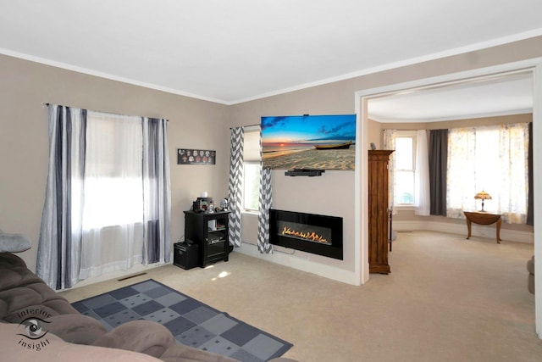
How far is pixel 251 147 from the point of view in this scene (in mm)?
5168

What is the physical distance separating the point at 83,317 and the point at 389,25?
3.14m

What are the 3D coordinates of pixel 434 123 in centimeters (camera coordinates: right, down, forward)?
(419, -148, 720)

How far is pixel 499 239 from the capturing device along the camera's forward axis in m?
6.05

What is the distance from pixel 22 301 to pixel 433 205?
790 cm

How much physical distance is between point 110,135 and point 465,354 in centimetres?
464

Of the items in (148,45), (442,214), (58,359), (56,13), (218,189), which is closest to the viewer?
(58,359)

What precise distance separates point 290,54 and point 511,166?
5.98 metres

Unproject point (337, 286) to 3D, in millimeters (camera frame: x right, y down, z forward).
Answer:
(897, 1417, 3787)

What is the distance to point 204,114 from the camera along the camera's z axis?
5.07 m

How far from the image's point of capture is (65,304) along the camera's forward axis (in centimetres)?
186

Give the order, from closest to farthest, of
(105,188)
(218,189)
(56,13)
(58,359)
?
(58,359), (56,13), (105,188), (218,189)

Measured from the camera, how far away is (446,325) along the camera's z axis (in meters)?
2.82

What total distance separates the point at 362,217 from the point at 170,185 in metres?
3.02

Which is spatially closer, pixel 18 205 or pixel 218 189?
pixel 18 205

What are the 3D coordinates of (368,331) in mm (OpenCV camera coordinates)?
(946, 1459, 2715)

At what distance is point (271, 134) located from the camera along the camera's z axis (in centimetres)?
443

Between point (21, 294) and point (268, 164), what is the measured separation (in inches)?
131

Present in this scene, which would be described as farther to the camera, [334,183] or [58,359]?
[334,183]

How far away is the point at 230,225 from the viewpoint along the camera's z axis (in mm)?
5266

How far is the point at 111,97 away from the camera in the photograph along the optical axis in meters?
3.90

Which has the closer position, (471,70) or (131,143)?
(471,70)

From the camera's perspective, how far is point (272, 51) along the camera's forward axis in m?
3.12
